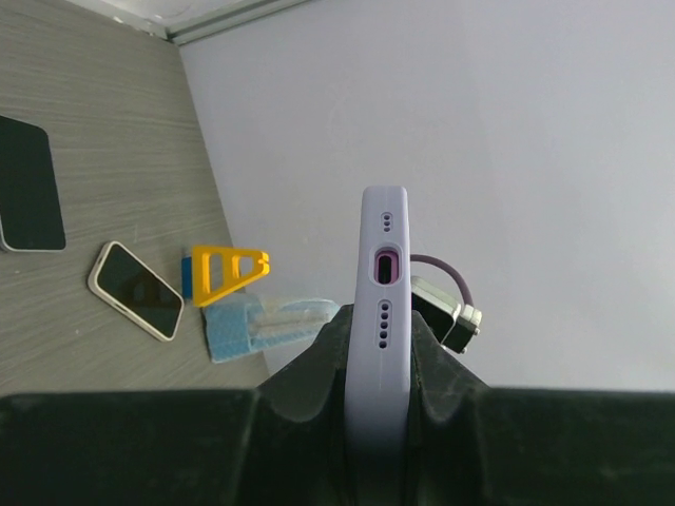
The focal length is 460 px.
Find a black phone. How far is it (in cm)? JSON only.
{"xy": [20, 174], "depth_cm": 48.5}
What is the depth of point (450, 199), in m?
0.83
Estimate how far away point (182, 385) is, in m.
0.67
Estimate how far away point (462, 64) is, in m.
0.78
